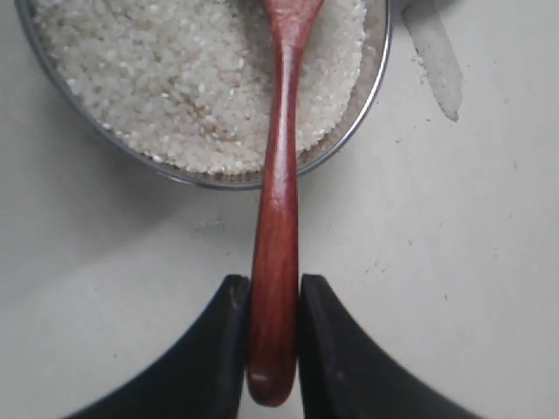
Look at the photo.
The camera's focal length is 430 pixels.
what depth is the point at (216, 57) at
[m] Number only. 0.15
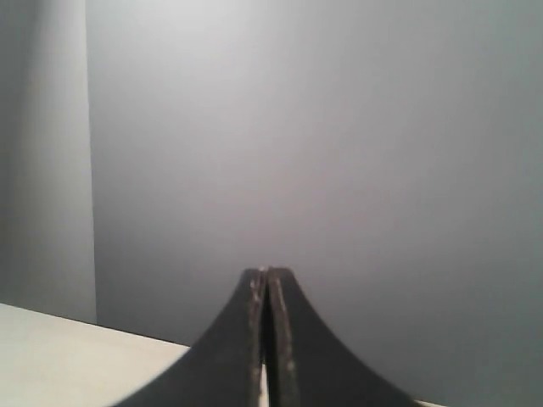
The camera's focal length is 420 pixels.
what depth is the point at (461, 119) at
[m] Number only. 0.65
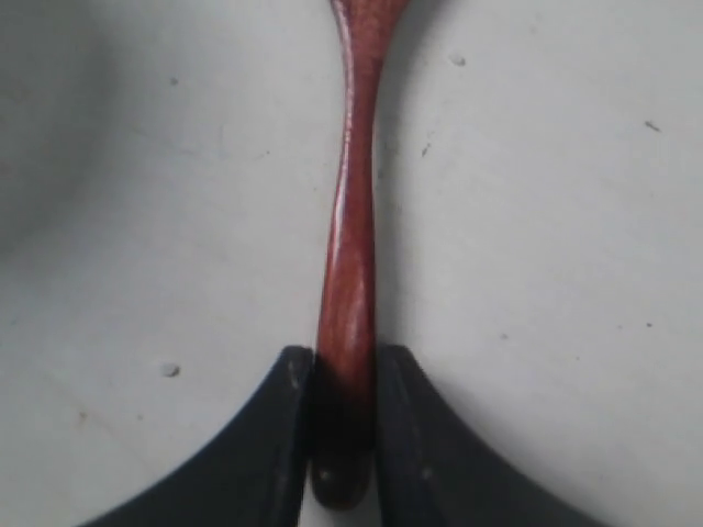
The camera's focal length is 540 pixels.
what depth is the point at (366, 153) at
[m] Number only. 0.13
